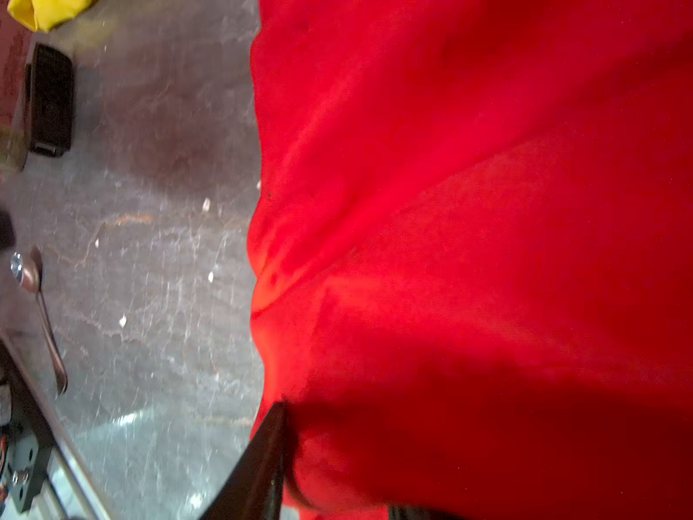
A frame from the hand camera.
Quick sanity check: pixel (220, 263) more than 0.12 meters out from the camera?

yes

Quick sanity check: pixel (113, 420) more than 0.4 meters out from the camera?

no

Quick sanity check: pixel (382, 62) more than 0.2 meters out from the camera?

no

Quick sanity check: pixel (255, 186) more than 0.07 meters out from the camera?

yes

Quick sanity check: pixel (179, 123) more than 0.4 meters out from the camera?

no

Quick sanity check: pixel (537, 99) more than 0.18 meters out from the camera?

no

